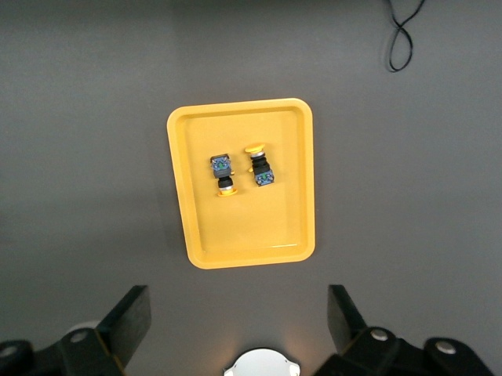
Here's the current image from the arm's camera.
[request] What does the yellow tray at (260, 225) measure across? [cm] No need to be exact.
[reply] 26 cm
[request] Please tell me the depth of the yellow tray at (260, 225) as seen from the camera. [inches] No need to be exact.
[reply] 25 in
